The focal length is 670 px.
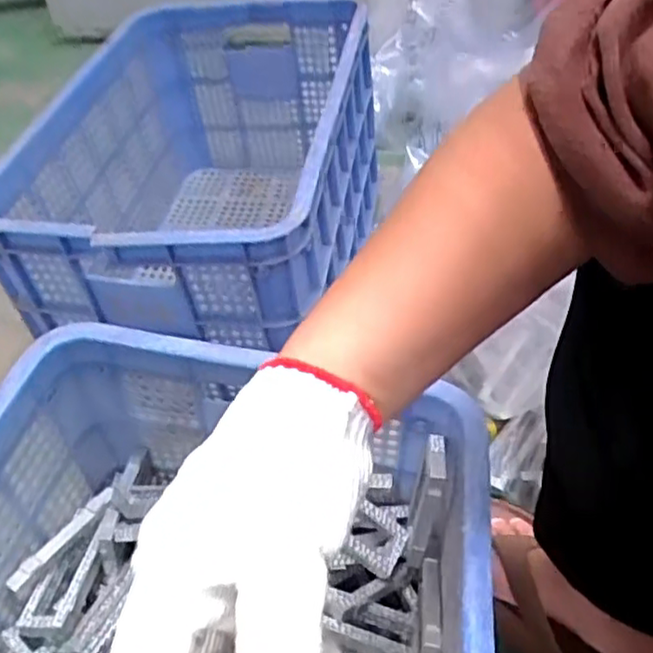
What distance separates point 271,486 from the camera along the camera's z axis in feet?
0.800

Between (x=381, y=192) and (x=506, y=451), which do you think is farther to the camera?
(x=381, y=192)

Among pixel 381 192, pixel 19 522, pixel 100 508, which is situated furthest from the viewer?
pixel 381 192

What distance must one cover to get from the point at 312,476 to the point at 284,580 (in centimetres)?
3.7

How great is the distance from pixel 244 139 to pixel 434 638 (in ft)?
2.571

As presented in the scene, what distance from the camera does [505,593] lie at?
2.004 feet

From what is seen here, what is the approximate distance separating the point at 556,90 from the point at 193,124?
2.695 feet

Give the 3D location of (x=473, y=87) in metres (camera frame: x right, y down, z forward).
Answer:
(0.241, -0.393, 1.101)

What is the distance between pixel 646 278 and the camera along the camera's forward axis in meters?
0.292

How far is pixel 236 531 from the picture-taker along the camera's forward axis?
9.35 inches

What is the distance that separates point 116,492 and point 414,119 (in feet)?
2.920

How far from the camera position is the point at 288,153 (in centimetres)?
104.3

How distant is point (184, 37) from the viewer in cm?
90.6

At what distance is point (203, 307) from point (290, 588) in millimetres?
442

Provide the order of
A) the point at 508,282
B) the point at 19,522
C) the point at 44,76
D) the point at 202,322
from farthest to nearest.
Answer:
the point at 44,76
the point at 202,322
the point at 19,522
the point at 508,282

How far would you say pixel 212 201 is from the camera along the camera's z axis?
101.6 cm

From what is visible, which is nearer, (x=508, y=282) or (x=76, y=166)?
(x=508, y=282)

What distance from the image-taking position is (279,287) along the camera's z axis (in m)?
0.615

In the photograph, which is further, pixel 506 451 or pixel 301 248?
pixel 506 451

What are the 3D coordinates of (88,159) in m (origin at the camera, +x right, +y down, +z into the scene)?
(-0.289, -0.204, 0.811)

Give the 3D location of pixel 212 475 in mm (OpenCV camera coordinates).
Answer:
(-42, 55, 249)

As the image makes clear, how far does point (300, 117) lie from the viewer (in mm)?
1000

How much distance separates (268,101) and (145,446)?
0.579 m
